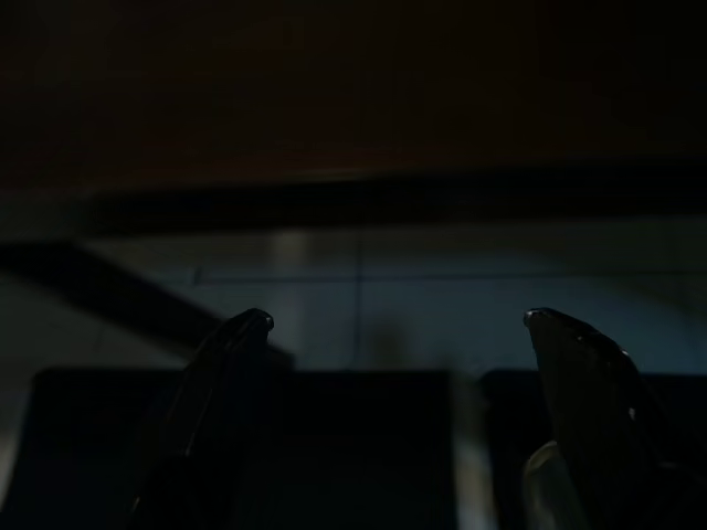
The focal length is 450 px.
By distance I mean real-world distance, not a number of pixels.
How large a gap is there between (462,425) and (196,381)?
79.7cm

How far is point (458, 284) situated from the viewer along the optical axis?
894mm

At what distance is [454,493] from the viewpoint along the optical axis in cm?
76.1

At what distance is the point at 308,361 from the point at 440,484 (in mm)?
326

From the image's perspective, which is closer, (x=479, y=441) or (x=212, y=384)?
(x=212, y=384)

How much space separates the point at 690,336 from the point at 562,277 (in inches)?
9.25

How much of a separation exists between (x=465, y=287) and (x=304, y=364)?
354 millimetres

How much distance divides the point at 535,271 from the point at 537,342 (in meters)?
0.826

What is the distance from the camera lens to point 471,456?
0.775m

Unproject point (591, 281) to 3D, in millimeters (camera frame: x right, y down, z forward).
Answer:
(447, 33, 865)

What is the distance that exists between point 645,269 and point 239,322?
3.144 ft

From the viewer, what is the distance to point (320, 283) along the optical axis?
3.093ft

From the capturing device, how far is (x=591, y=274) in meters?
0.870

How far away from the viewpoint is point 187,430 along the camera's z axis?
0.070m

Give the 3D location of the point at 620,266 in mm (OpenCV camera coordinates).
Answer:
(506, 5, 870)

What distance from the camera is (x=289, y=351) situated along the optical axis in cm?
90.2

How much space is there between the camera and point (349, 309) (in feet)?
2.993

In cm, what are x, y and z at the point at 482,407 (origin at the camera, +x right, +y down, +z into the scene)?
(21.8, 25.8, 80.2)

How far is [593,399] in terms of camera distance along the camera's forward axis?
0.083 m

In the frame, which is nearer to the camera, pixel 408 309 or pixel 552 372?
pixel 552 372

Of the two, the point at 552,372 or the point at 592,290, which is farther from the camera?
the point at 592,290
